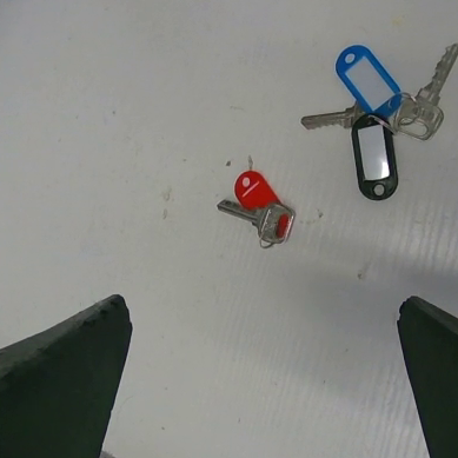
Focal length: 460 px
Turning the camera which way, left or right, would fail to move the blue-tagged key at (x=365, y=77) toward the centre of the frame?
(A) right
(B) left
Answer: (B)
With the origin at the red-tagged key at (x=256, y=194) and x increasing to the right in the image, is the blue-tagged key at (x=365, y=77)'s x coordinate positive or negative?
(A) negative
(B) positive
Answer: (B)
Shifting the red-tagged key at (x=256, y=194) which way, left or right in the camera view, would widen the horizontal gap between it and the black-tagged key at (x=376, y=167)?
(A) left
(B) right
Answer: (A)
